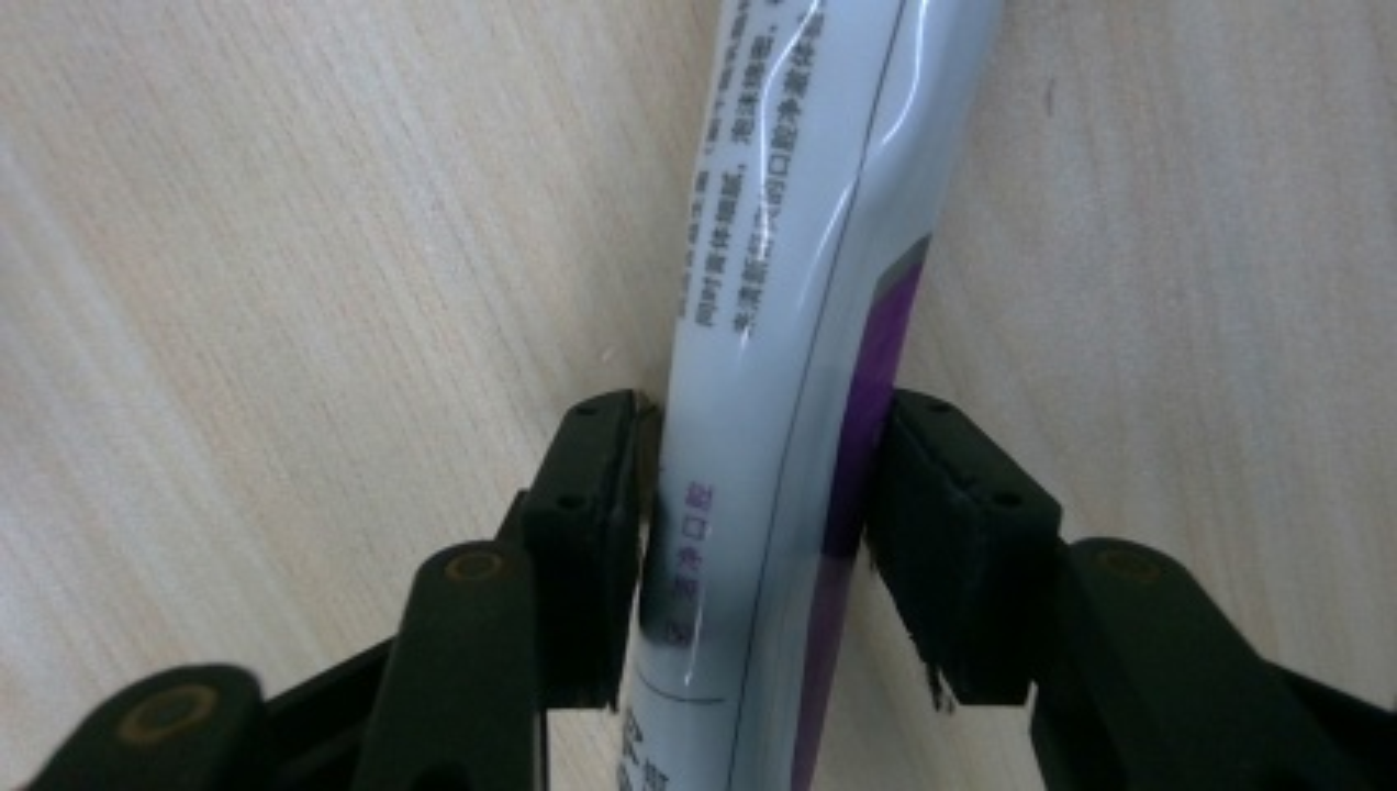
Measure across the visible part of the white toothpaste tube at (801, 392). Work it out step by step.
Physical size ≈ 2.4 cm
Endpoints: (672, 371), (887, 406)
Size in the image = √((887 - 672)² + (406 - 371)²) = 218 px
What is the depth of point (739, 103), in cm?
6.8
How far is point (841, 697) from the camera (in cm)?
11.9
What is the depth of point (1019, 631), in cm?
6.9
